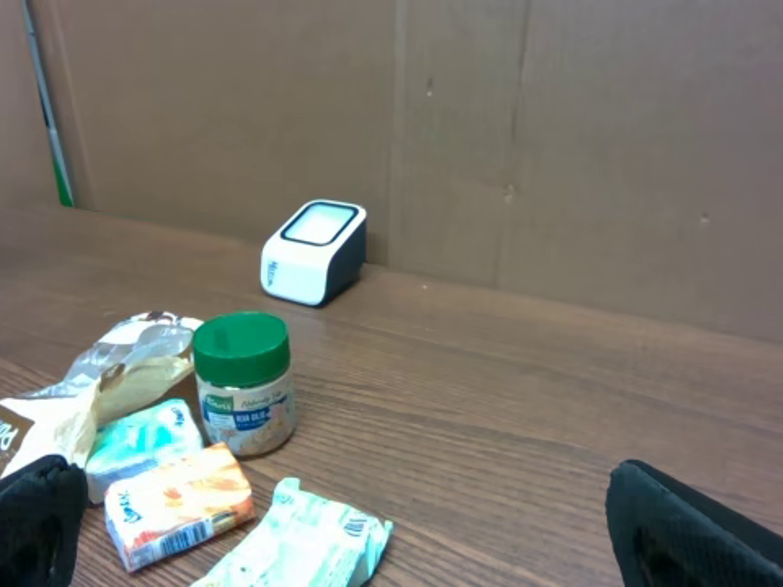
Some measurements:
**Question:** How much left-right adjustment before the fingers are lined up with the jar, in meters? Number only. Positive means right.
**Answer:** -0.074

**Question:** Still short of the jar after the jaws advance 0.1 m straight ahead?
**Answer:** yes

